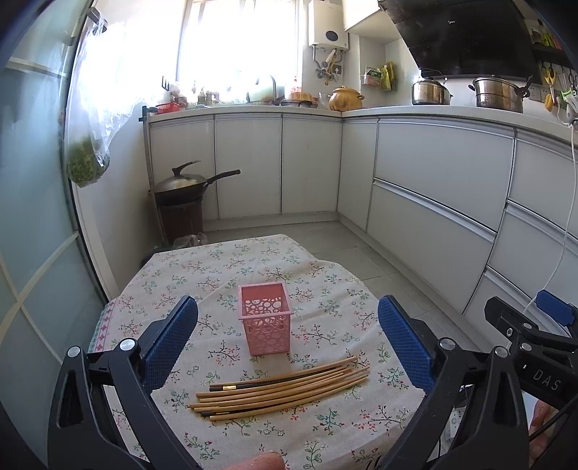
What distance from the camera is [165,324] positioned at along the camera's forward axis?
81 millimetres

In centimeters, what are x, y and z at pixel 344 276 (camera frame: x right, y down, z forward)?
(14.0, 10.1, 54.7)

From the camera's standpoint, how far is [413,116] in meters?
0.719

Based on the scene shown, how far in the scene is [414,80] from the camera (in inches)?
44.43

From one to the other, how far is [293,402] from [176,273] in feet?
1.393

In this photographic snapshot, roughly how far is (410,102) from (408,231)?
1.103m

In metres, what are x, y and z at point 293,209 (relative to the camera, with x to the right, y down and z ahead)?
(0.034, -0.178, 1.482)

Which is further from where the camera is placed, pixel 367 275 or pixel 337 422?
pixel 367 275

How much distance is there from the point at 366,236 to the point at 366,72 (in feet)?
4.205

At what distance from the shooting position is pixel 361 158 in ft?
3.820

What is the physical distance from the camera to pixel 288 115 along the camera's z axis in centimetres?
119.9

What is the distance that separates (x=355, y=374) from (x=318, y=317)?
145 mm

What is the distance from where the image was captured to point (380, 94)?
56.78 inches

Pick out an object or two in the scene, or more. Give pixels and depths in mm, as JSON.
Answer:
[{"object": "bin", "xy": [182, 220], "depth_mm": 1035}, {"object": "floral tablecloth", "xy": [224, 267], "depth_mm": 561}, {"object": "pink perforated square holder", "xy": [265, 318], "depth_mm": 293}]

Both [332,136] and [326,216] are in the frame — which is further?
[326,216]

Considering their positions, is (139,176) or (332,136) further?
(332,136)

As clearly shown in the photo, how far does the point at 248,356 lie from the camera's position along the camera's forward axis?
33.0 centimetres

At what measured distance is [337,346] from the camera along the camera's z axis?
1.151 feet
